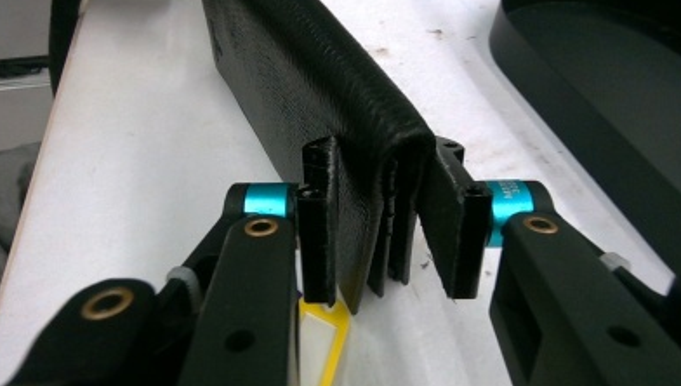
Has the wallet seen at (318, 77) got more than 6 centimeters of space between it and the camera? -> yes
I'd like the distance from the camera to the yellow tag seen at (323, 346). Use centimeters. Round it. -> 14 centimeters
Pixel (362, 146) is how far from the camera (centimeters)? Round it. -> 10 centimeters
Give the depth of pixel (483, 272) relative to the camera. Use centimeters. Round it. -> 16 centimeters
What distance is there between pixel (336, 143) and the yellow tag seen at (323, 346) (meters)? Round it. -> 0.08 meters
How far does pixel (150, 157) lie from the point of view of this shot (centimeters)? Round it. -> 20 centimeters
